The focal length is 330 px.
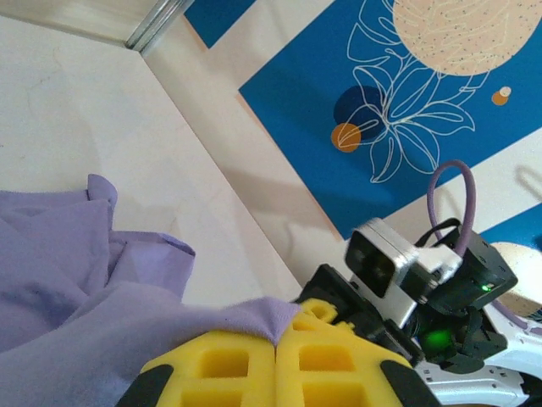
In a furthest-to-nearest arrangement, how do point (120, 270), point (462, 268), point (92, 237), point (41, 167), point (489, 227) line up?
1. point (489, 227)
2. point (41, 167)
3. point (120, 270)
4. point (92, 237)
5. point (462, 268)

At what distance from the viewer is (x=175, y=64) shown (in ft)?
2.537

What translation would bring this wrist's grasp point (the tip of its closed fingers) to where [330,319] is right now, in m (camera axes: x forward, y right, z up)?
(0.139, 0.040, -0.046)

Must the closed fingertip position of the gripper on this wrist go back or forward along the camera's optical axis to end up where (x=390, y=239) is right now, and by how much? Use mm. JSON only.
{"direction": "forward", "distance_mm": 128}

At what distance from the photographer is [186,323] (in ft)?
0.271

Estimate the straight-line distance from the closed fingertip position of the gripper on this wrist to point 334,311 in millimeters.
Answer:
156

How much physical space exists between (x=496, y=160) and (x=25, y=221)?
2.375 ft

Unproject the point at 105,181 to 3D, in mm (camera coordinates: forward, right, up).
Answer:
(408, -205, 27)

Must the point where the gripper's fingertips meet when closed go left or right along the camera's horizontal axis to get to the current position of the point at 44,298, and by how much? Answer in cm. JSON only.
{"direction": "left", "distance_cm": 17.3}

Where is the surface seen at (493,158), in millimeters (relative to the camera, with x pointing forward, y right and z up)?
(620, 417, 83)

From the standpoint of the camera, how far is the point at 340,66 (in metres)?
0.664

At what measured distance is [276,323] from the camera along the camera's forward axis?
7.9 centimetres

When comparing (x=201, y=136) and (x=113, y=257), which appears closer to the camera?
(x=113, y=257)

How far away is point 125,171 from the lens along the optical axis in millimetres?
517

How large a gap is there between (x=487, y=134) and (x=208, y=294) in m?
0.574

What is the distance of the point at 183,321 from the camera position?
8.3 cm

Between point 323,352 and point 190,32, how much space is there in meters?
0.813

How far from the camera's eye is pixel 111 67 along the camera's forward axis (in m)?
0.636

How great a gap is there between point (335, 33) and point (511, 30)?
29.9 cm

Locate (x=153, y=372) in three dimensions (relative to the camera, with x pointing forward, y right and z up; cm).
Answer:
(6.1, -2.2, -3.2)

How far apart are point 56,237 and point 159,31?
0.624 metres

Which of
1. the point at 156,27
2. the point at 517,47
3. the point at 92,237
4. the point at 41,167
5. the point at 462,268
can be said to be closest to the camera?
the point at 462,268

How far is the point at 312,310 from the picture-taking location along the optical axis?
23.8 centimetres

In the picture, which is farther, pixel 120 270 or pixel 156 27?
pixel 156 27

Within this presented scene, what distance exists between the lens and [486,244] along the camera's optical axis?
0.297 m

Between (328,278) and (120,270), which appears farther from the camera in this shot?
(120,270)

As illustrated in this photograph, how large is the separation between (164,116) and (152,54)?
20.5 centimetres
